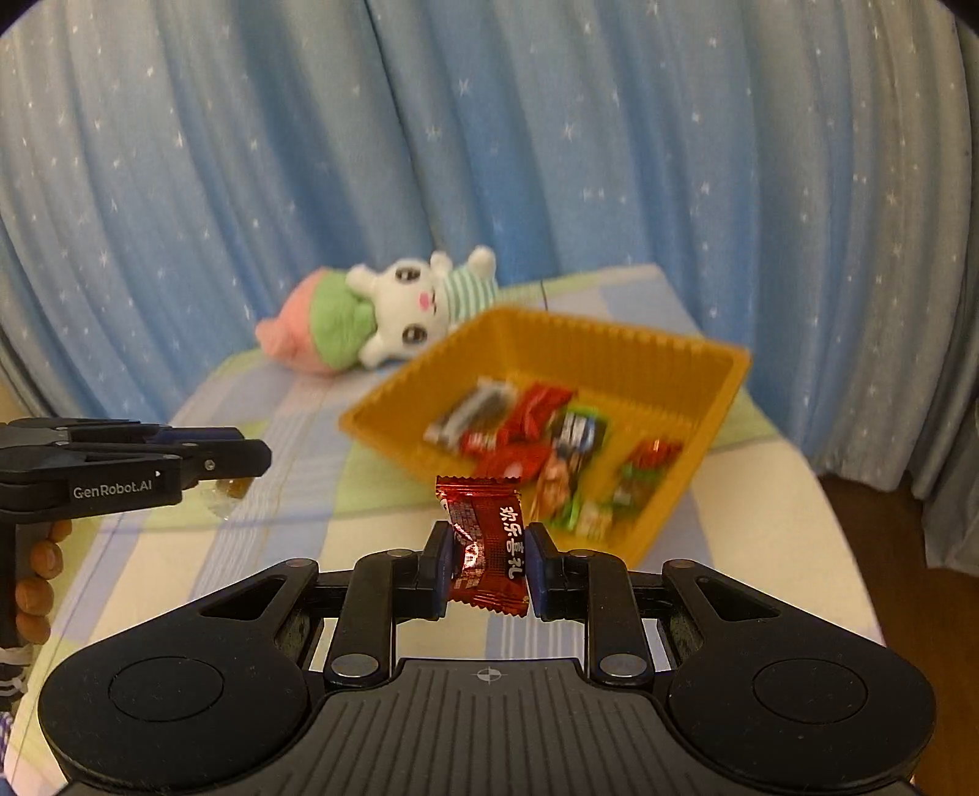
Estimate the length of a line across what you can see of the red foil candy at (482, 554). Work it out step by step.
True size ≈ 4.3 cm
Edge pixels: (477, 478), (487, 609)
Size in pixels = √((487 − 477)² + (609 − 478)²) = 131 px
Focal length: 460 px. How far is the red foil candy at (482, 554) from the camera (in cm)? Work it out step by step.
Distance = focal length × true size / size in pixels = 460 × 4.3 / 131 = 15.1 cm
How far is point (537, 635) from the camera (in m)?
0.260
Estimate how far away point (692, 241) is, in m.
0.714
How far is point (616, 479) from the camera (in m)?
0.329
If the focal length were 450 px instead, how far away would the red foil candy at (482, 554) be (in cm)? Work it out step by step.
Distance = focal length × true size / size in pixels = 450 × 4.3 / 131 = 14.8 cm
